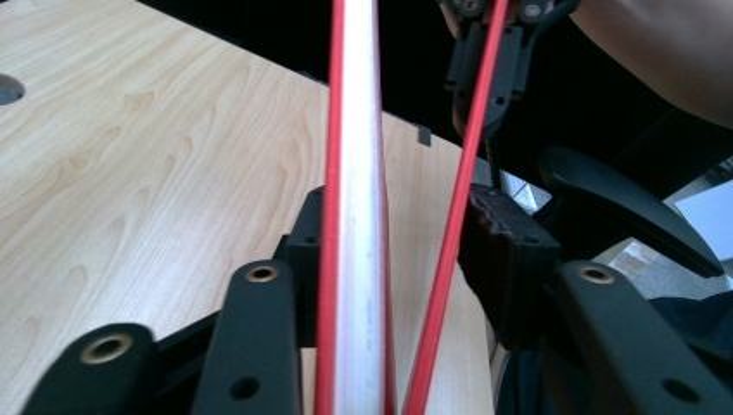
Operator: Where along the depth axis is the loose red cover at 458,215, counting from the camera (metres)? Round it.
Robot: Looks like 0.10 metres.
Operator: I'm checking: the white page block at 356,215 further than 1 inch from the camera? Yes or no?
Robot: yes
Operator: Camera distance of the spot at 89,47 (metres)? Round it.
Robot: Depth: 0.42 metres.
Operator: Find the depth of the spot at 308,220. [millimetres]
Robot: 87 millimetres or so.
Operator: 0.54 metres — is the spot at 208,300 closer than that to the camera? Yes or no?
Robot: yes
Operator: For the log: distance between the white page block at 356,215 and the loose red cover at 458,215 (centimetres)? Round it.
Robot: It's about 4 centimetres.
